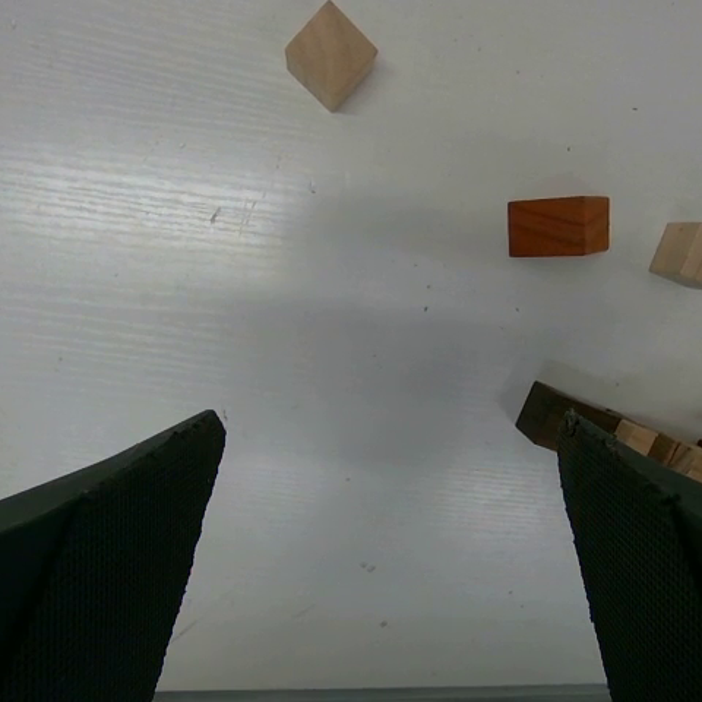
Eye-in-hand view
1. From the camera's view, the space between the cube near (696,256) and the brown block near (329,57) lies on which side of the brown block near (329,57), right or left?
right
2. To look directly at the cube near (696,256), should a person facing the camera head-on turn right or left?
left
